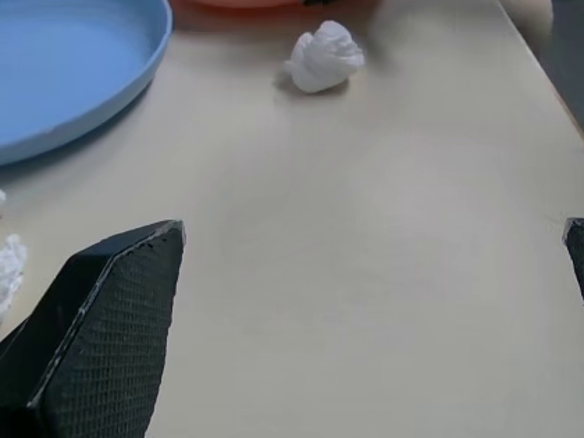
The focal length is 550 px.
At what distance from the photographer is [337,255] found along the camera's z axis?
0.744 ft

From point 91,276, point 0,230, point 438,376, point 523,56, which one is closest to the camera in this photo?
point 91,276

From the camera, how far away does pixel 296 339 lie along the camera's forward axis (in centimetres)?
20.2

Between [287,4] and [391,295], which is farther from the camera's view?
[287,4]

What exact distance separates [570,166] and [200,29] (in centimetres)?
23.6

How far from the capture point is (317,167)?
0.262m

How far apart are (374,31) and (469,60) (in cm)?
6.4

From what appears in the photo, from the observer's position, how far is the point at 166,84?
0.314 meters

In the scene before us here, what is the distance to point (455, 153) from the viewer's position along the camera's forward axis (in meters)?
0.264

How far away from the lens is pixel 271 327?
0.206 meters

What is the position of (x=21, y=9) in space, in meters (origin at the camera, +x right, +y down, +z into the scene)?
(-0.184, -0.143, 0.373)

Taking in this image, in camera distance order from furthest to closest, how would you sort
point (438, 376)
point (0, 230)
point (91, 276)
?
point (0, 230)
point (438, 376)
point (91, 276)

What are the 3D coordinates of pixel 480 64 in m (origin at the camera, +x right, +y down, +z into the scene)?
(0.111, -0.091, 0.314)

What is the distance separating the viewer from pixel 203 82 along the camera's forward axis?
1.026 ft

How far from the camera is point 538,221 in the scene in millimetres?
232

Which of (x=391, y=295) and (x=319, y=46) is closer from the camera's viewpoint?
(x=391, y=295)

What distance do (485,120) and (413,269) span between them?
0.108 meters

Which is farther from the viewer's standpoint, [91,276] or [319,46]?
[319,46]

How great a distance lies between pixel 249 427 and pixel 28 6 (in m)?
0.331

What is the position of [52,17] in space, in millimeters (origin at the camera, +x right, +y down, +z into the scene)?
(-159, -135, 365)

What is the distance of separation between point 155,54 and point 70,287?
24.9cm

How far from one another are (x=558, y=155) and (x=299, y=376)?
0.168 metres

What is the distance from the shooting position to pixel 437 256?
0.731 ft
